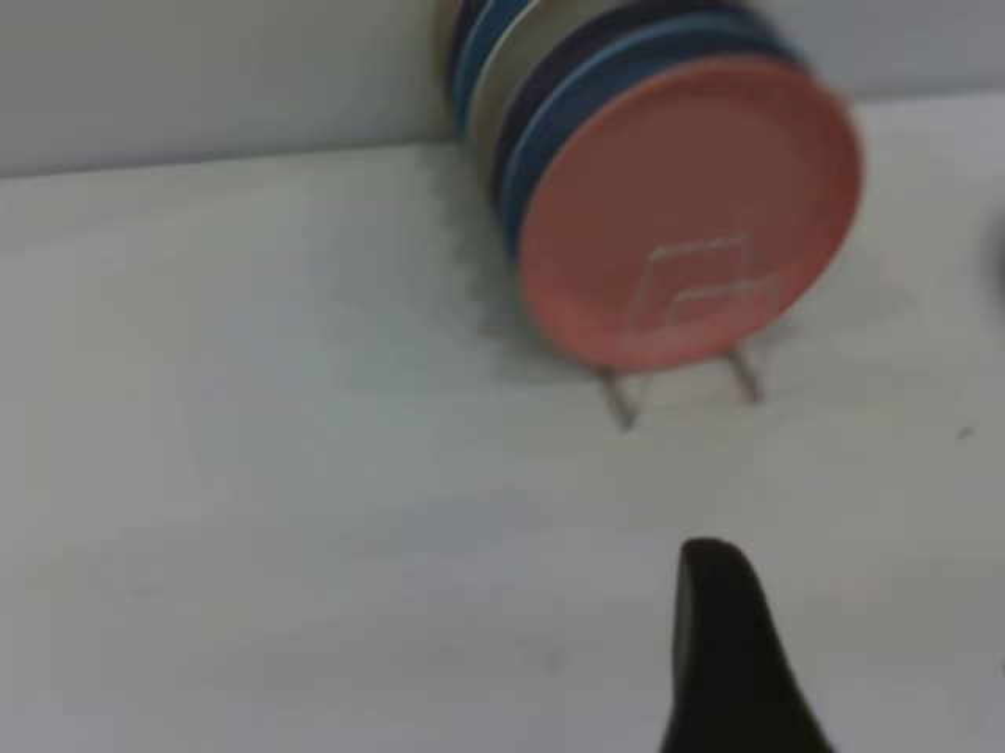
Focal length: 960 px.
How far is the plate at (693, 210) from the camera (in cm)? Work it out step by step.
Actual span: about 19.6 cm
Edge pixels: (557, 346), (818, 85)
Apparent span = sqrt((818 - 557)^2 + (346 - 85)^2) = 369 px
Distance = focal length * actual span / apparent span = 960 * 19.6 / 369 = 51.0 cm
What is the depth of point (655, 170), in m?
0.522
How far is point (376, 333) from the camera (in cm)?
61.9
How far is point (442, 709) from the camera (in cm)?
46.4
